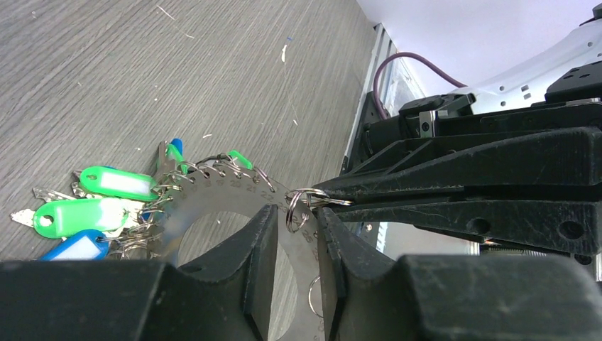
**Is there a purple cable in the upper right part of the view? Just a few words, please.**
Yes, a purple one.

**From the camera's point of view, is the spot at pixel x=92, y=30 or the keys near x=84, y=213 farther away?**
The spot at pixel x=92, y=30

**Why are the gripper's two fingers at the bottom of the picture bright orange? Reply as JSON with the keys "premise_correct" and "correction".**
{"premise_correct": false, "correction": "The two fingers at the bottom are black, not orange."}

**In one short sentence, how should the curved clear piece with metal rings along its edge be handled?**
Grip it gently and move it slowly, so the rings along its edge don't snag or get bent.

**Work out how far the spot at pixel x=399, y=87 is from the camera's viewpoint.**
62.0 cm

